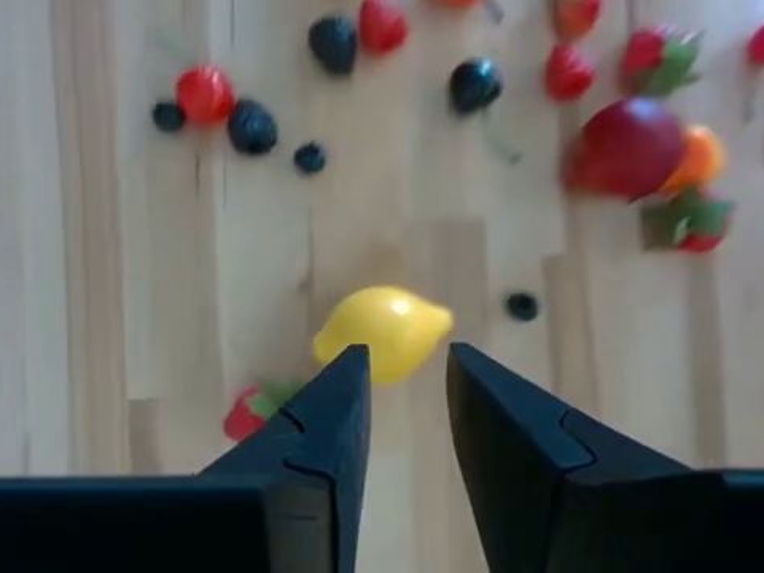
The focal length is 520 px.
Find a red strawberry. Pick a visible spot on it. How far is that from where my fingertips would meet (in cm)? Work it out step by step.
Where the fingertips would meet: pixel (419, 373), depth ≈ 10.9 cm
Red strawberry: pixel (389, 31), depth ≈ 24.6 cm
Forward = object depth - fingertip depth = 24.6 - 10.9 = 13.7 cm
Right of the fingertips ≈ -0.1 cm
Down from the fingertips ≈ -13.9 cm
Total distance = √(forward² + right² + down²) = √(13.7² + (-0.1)² + (-13.9)²) = 19.5 cm
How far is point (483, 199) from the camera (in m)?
0.266
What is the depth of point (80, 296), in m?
0.241
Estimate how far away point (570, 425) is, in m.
0.069
